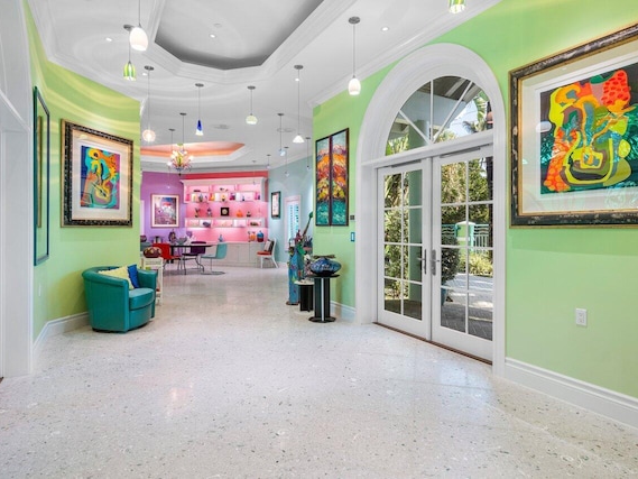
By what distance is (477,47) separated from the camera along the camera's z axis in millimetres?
3760

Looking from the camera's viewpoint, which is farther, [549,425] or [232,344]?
[232,344]

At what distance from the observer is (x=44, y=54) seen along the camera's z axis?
4405mm

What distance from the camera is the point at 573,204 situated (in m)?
2.98

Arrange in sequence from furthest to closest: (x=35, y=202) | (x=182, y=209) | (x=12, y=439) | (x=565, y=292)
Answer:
(x=182, y=209)
(x=35, y=202)
(x=565, y=292)
(x=12, y=439)

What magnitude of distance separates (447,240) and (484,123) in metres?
1.24

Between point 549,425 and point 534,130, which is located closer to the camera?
point 549,425

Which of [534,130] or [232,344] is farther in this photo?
[232,344]

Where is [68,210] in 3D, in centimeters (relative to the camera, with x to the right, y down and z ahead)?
(-315, -37, 509)

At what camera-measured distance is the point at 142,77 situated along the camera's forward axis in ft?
18.3

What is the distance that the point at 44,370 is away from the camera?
3.64 m

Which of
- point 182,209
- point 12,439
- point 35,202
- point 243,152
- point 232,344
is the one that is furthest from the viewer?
point 182,209

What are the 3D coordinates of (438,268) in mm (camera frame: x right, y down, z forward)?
(1325, 322, 4498)

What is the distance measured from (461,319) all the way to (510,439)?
184 cm

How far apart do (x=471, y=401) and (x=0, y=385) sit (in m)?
3.74

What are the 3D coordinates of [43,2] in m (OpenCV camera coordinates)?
(-2.58, -2.21, 3.78)

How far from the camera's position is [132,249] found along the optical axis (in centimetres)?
616

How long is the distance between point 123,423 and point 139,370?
1.07 m

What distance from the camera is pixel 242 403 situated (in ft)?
9.80

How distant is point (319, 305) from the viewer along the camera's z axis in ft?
18.3

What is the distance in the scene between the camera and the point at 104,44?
4.61 meters

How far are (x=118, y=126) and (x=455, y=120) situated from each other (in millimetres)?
4652

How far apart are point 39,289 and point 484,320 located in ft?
15.3
